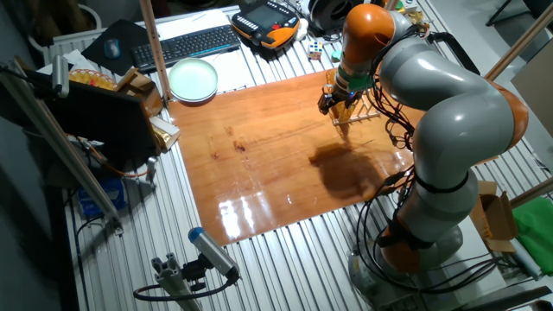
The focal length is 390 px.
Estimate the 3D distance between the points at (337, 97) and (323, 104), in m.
0.048
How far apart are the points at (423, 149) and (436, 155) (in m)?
0.027
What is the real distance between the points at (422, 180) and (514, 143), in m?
0.182
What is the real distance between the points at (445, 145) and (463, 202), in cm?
18.4
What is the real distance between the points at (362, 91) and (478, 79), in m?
0.498
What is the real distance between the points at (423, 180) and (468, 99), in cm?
18.2
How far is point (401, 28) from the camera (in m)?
0.997
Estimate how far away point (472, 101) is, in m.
0.720
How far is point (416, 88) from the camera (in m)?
0.825
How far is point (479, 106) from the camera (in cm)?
70.8
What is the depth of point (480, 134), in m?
0.691
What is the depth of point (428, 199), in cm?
84.5
